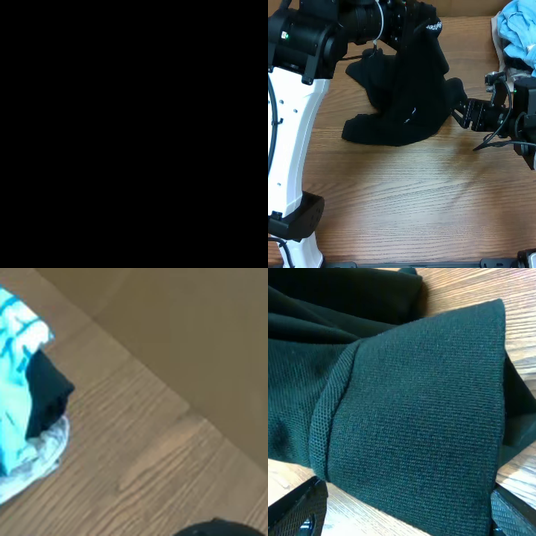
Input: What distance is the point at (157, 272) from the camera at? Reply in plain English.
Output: 0.908 m from the camera.
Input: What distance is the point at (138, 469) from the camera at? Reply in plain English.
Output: 0.814 m from the camera.
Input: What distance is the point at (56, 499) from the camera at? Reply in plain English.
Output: 0.697 m from the camera.
